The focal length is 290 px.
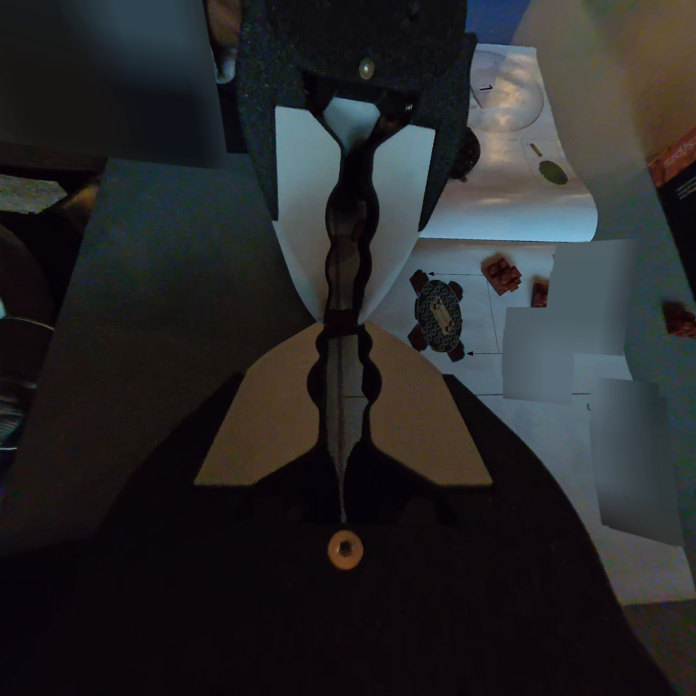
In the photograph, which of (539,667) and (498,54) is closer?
(539,667)

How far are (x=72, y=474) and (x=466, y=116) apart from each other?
23.5 cm

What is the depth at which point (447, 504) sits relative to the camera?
61 millimetres

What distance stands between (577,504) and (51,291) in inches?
14.99

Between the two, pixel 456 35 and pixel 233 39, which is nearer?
pixel 456 35

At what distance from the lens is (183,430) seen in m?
0.07

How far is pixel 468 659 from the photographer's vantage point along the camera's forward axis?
0.127 feet

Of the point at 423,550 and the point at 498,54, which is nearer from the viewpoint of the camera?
the point at 423,550

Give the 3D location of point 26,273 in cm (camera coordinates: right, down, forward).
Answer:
(-24.0, -5.5, 21.8)

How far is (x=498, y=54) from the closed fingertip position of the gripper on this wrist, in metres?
0.28

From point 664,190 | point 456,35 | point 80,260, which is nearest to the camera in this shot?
point 456,35

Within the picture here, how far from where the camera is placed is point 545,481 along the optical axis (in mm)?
64

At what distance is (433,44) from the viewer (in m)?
0.11

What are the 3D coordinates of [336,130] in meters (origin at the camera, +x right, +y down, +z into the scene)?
(-0.005, -0.102, 0.136)

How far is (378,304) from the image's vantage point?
170 millimetres

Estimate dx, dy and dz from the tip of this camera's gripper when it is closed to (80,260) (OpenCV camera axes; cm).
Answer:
(-15.0, -3.9, 2.1)

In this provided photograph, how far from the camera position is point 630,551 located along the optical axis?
14.2 centimetres

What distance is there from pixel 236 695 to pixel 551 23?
0.45 m

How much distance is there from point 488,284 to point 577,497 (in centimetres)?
12.3

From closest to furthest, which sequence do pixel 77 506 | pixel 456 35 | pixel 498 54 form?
pixel 456 35 → pixel 77 506 → pixel 498 54

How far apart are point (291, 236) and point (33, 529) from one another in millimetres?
170

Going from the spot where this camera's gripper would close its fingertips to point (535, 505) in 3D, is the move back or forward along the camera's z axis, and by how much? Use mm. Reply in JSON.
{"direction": "back", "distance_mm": 84}

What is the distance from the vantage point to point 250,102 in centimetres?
10.8

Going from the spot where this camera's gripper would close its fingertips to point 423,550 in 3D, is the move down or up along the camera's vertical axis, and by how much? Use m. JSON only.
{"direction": "down", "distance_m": 0.045}

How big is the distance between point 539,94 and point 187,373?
330 millimetres

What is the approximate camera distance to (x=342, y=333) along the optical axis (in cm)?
14.9

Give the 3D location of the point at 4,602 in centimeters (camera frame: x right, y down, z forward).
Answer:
(-12.6, 9.3, 10.7)
